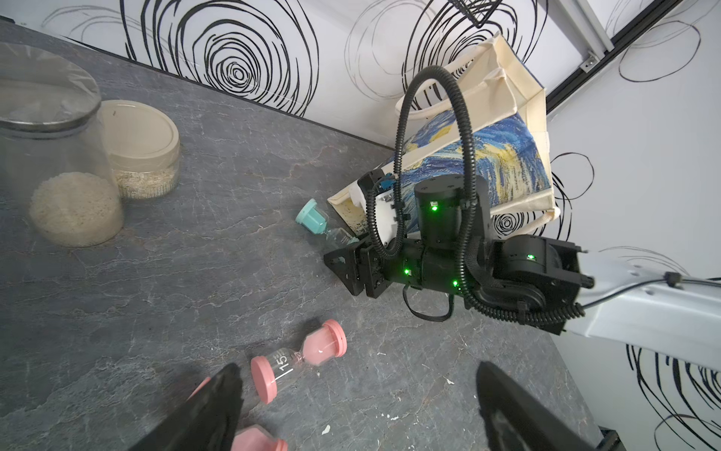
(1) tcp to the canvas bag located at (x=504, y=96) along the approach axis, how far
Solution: 26.0 cm more.
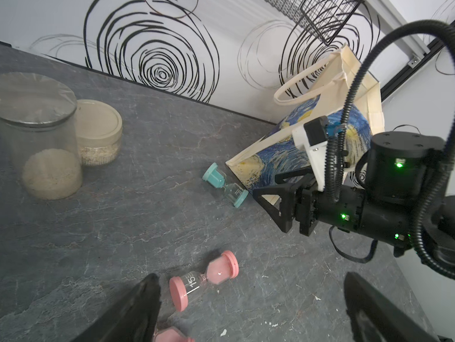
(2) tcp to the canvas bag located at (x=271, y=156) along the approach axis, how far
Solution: 35.8 cm more.
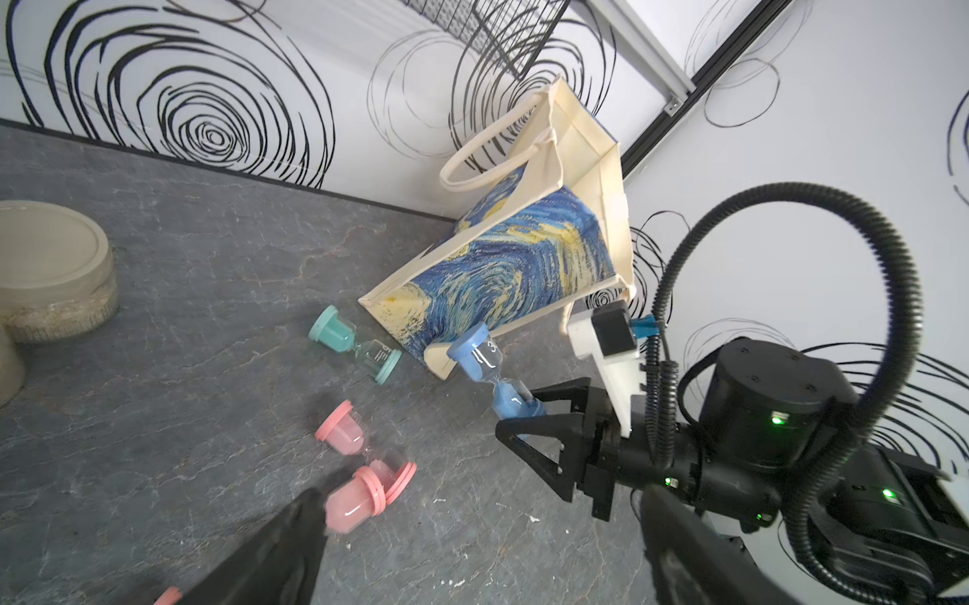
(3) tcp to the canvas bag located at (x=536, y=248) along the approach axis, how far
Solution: 31.0 cm more.
